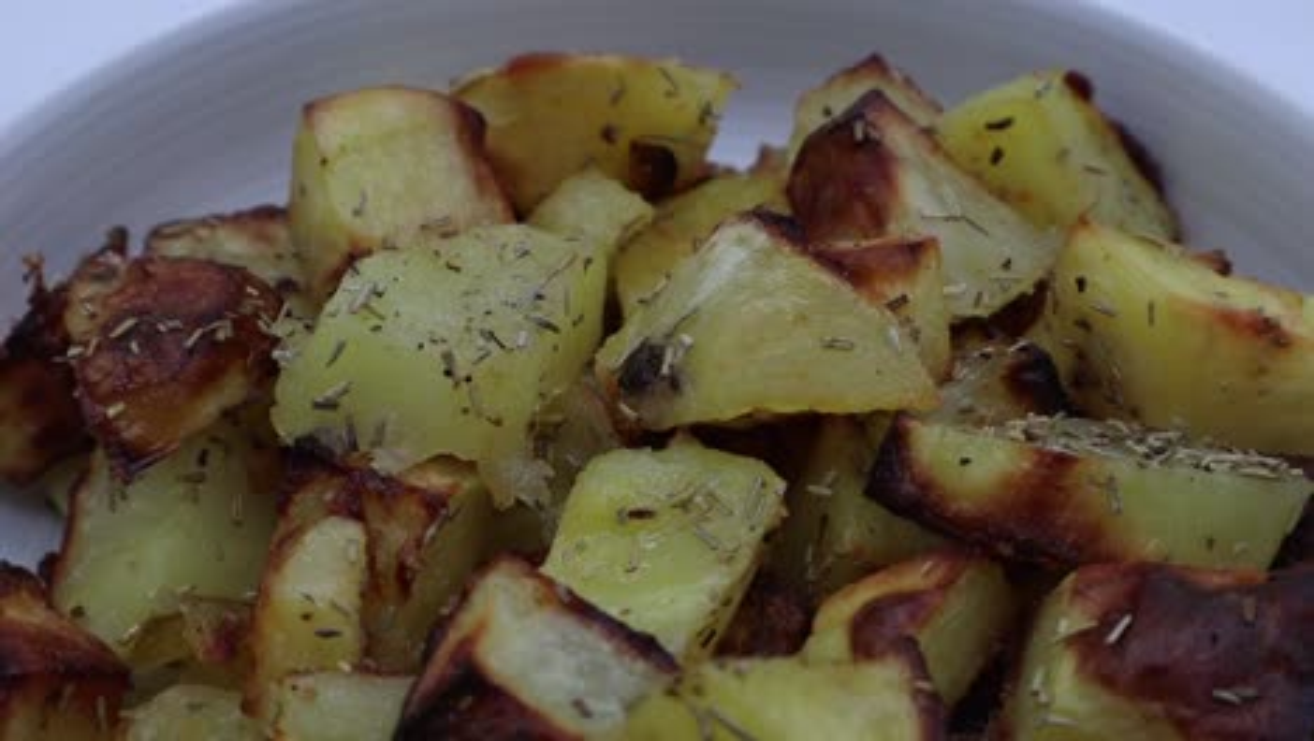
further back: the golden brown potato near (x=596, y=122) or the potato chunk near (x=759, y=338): golden brown potato
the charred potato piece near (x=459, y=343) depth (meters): 0.284
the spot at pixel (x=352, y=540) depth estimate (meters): 0.277
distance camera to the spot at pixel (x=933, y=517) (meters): 0.274
